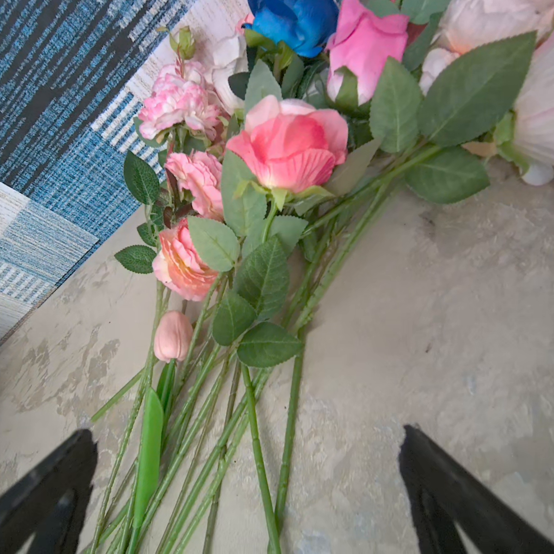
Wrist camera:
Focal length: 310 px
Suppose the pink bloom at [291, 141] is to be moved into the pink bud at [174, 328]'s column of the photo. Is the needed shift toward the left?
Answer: yes
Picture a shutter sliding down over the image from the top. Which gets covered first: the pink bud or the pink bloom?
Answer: the pink bloom
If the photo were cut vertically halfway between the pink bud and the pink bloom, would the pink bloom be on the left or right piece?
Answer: right
